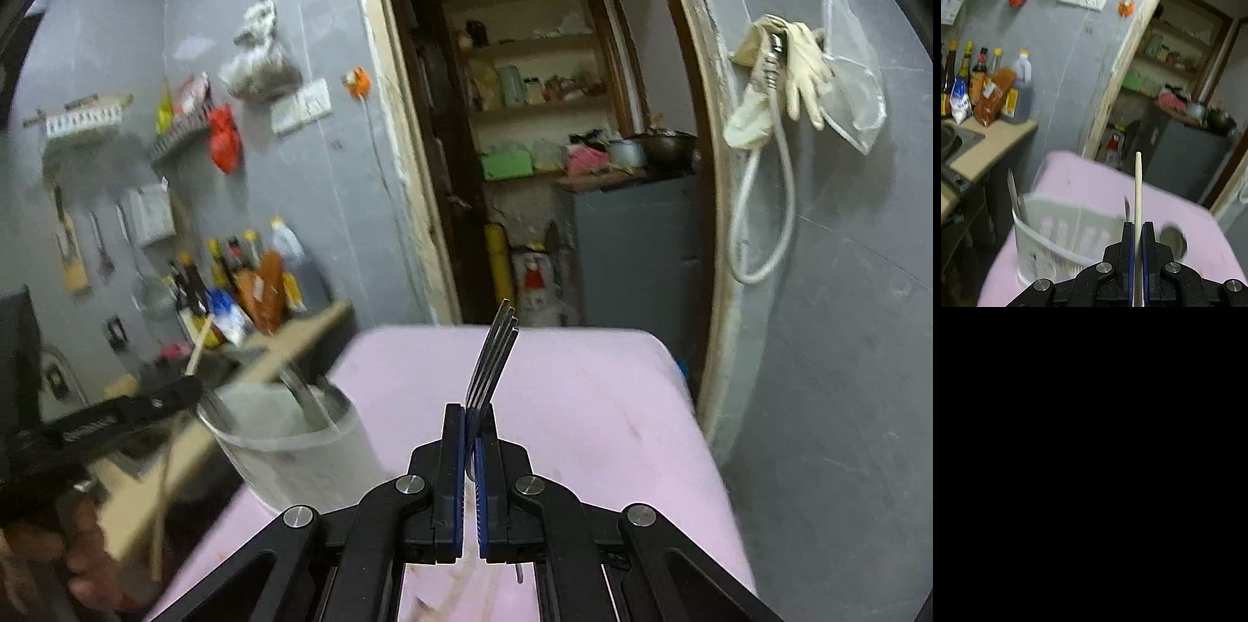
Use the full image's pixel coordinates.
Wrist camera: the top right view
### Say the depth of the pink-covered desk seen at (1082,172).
~49.5 cm

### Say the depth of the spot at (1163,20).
~159.3 cm

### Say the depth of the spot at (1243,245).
~70.0 cm

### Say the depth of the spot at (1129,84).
~177.0 cm

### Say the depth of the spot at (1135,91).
~186.5 cm

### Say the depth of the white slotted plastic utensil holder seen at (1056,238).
~23.0 cm

